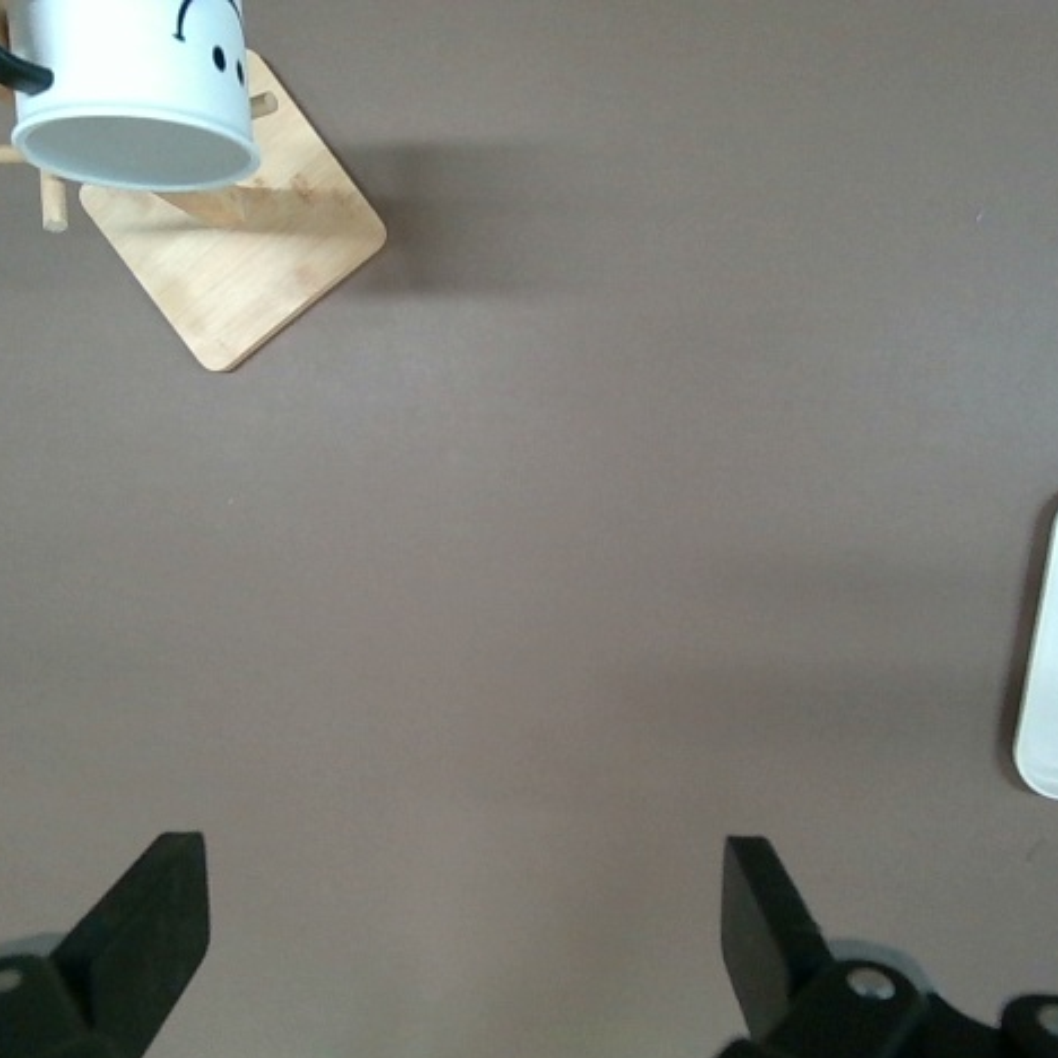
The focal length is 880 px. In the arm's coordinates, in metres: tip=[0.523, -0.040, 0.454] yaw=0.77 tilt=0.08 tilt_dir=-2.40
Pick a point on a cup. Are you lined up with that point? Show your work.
Cup: pixel (129, 89)
Going straight down, the gripper lands at: (556, 583)
Offset right in the picture ≈ -0.143 m
Offset up in the picture ≈ 0.222 m
Picture right, in the arm's axes = (cos(yaw), sin(yaw)) = (cos(0.77), sin(0.77)) = (0.718, 0.696)
Picture up, in the arm's axes = (-sin(yaw), cos(yaw)) = (-0.696, 0.718)
Move = offset right * picture right + offset up * picture up = -0.143 * (0.718, 0.696) + 0.222 * (-0.696, 0.718) = (-0.257, 0.060) m
Goal = tip + move = (0.523, -0.040) + (-0.257, 0.060) = (0.266, 0.020) m
Distance to move = sqrt((-0.257)^2 + 0.060^2) = 0.264 m
Lined up (within 0.02 m)? 0.264 >= 0.02, so no
